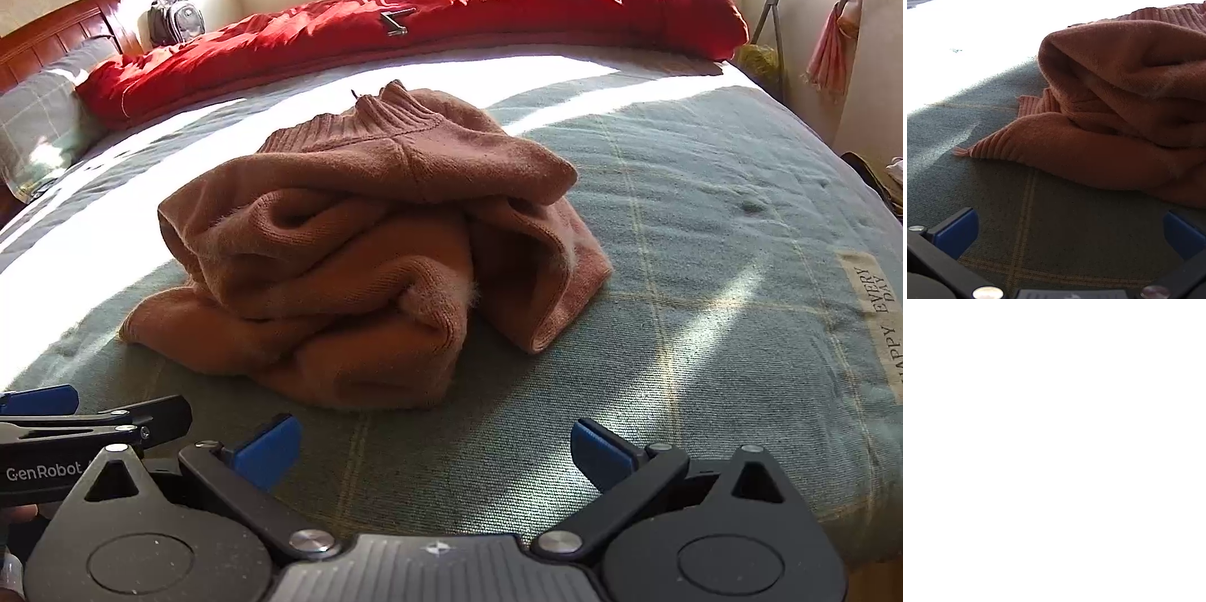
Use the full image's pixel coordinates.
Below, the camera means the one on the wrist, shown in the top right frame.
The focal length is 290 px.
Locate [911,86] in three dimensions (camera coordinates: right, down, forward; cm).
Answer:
(-17.0, -7.2, 29.7)

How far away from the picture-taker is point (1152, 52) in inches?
7.16

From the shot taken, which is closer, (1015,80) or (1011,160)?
(1011,160)

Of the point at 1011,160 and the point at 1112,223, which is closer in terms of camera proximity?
the point at 1112,223

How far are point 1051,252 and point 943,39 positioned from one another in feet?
1.103

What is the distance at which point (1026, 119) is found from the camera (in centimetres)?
20.9

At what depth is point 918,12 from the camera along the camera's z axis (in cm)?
45.0

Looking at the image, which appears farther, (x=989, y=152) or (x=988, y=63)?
(x=988, y=63)

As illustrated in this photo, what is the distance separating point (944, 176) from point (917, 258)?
151mm

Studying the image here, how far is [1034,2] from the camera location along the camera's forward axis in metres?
0.455

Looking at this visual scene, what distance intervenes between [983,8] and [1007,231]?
1.326 feet

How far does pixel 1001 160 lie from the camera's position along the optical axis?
0.224m

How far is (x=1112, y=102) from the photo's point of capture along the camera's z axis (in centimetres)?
19.4

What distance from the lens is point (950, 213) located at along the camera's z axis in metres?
0.194

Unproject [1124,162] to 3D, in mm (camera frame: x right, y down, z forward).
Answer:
(46, 9, 192)

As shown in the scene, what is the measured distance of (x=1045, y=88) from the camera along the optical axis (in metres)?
0.271

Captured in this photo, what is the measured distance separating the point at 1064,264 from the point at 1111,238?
3.7 cm
